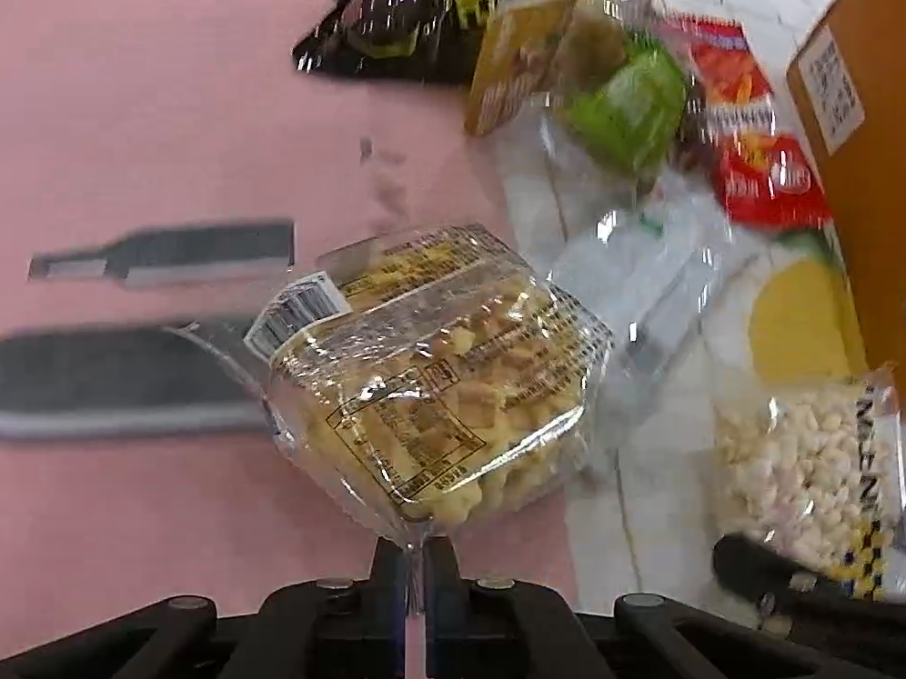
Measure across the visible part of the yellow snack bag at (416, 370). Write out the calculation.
Actual size ≈ 7.8 cm
Edge pixels: (300, 281), (555, 477)
Apparent size = sqrt((555 - 300)^2 + (477 - 281)^2) = 322 px
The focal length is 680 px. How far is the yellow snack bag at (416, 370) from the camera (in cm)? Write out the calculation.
Depth = focal length * actual size / apparent size = 680 * 7.8 / 322 = 16.5 cm
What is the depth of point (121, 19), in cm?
25.9
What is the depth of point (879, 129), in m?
0.24
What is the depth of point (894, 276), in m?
0.24
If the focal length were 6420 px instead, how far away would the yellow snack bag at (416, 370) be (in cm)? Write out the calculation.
Depth = focal length * actual size / apparent size = 6420 * 7.8 / 322 = 155.5 cm
